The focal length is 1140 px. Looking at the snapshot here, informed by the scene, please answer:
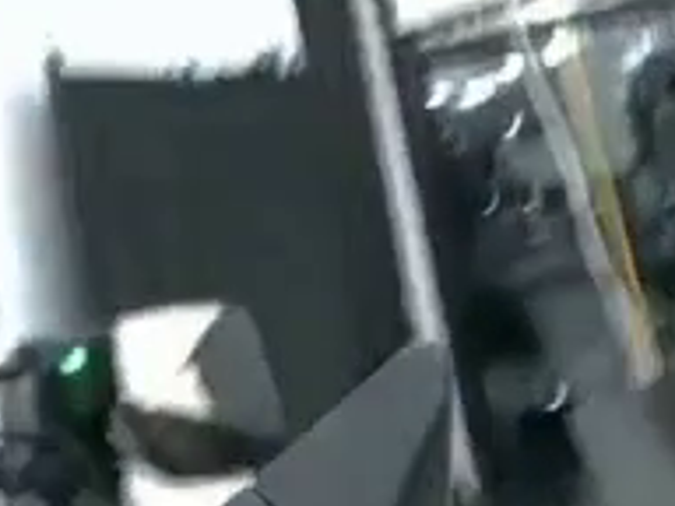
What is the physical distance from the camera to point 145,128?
11.150 feet

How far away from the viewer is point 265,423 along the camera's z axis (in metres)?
2.102

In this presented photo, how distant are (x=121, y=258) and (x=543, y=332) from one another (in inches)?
57.44

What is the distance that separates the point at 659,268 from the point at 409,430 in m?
3.788

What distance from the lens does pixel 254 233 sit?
347.8cm

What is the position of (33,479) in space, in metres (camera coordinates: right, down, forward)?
(-0.205, 0.155, 0.820)

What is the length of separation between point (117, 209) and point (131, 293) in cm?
24.7

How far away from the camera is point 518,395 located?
3908 millimetres

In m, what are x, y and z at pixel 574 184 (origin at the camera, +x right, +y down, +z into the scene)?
(0.810, -0.232, 3.778)

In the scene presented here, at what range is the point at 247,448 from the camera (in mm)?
927

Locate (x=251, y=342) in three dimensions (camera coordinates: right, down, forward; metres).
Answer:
(-0.149, 0.163, 2.132)

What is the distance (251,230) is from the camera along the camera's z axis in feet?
11.402

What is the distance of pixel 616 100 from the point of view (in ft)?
12.131

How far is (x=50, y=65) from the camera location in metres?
3.337

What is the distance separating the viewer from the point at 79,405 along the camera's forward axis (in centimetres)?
87.4

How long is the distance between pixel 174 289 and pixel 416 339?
100.96 inches
